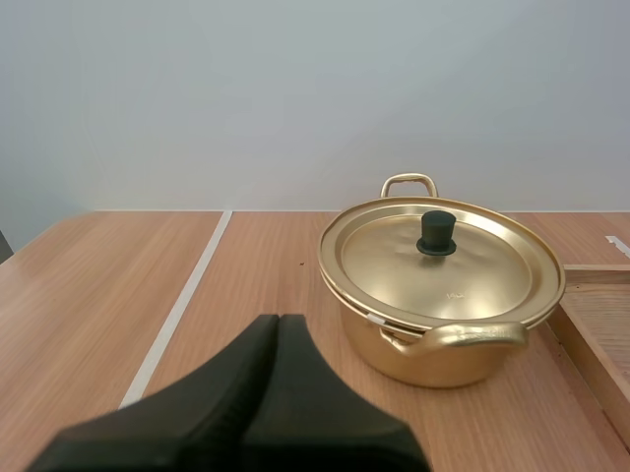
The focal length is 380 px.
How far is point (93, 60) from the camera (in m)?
0.413
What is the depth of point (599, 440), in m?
0.231
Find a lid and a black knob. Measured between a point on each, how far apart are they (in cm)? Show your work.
Lid: pixel (425, 263), depth ≈ 26.2 cm
Black knob: pixel (438, 223), depth ≈ 26.1 cm
Gap across the image ≈ 2.8 cm
Depth gap = 26.2 - 26.1 = 0.1 cm
Straight-line distance = √(gap across the image² + depth gap²) = √(2.8² + 0.1²) = 2.8 cm
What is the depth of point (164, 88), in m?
0.426
